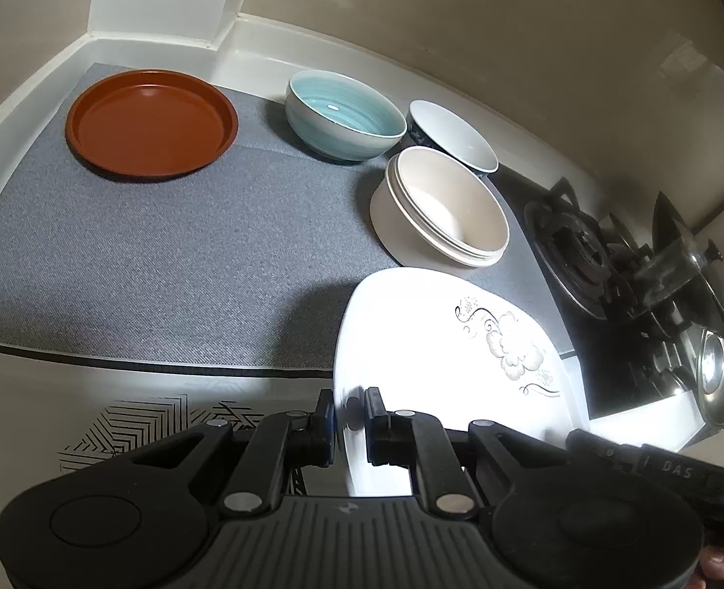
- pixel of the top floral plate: (439, 364)
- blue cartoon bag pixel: blue cartoon bag not found
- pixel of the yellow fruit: no yellow fruit in view
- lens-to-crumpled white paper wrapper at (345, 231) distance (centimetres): not visible
